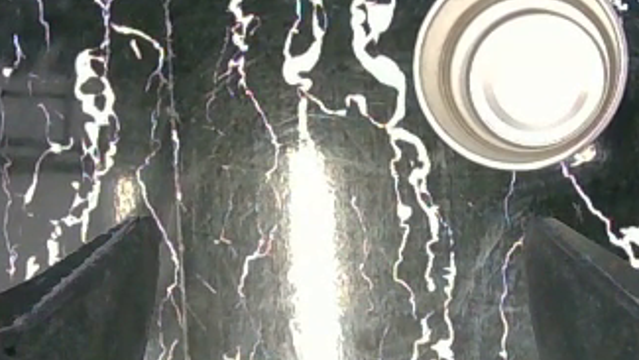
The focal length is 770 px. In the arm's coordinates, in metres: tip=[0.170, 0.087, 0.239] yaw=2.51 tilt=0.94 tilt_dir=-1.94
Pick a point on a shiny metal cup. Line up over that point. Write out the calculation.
Shiny metal cup: at (522, 52)
Going straight down, the gripper lands at: (508, 190)
Gap right in the image ≈ 0.009 m
Gap up in the image ≈ 0.065 m
Image right, in the arm's axes = (cos(yaw), sin(yaw)) = (cos(2.51), sin(2.51)) = (-0.807, 0.590)
Image up, in the arm's axes = (-sin(yaw), cos(yaw)) = (-0.590, -0.807)
Move = gap right · image right + gap up · image up = 0.009 · (-0.807, 0.590) + 0.065 · (-0.590, -0.807) = (-0.046, -0.047) m
Target = tip + move = (0.170, 0.087) + (-0.046, -0.047) = (0.124, 0.040) m
Distance to move = √((-0.046)² + (-0.047)²) = 0.066 m
Already lined up (within 0.02 m)? 0.066 ≥ 0.02, so no
